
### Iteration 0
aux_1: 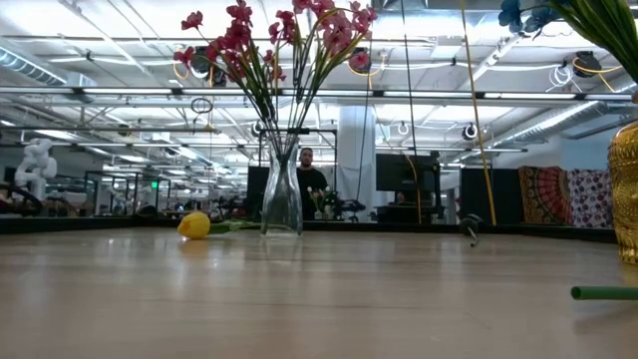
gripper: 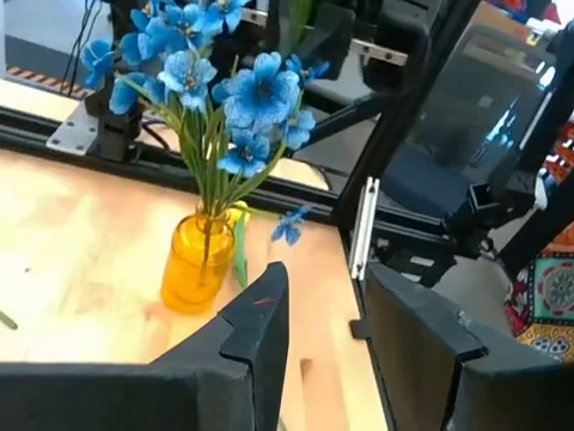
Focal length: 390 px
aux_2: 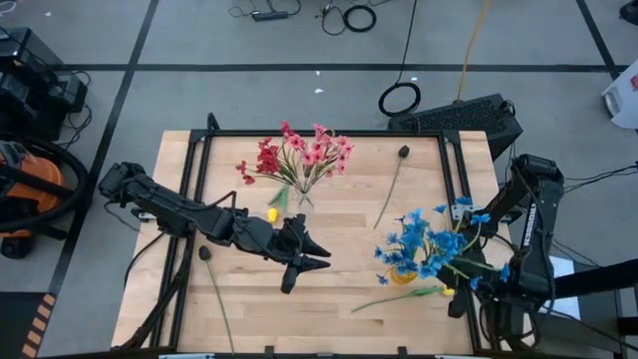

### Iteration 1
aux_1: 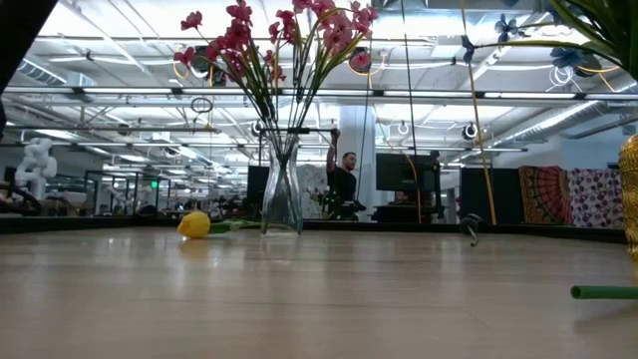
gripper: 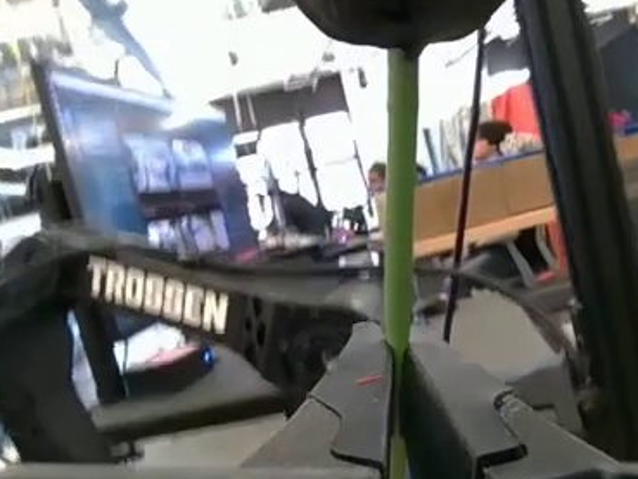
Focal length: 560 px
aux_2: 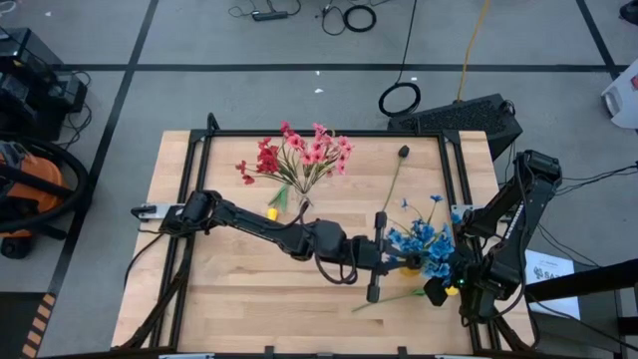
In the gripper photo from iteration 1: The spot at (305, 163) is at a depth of 428.8 cm.
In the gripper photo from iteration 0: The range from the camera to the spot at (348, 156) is 68.4 cm.
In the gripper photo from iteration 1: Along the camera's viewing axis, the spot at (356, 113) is 431.4 cm out.
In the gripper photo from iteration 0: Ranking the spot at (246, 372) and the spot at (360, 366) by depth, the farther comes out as the spot at (360, 366).
